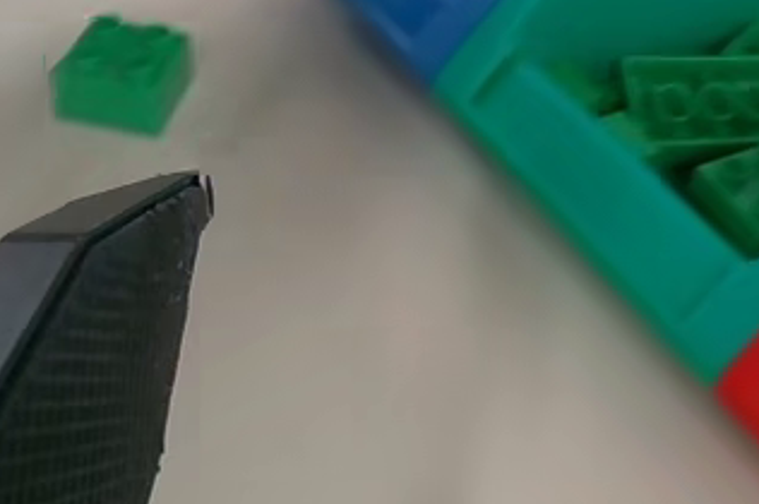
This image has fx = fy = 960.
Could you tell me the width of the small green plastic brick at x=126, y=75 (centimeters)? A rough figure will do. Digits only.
4
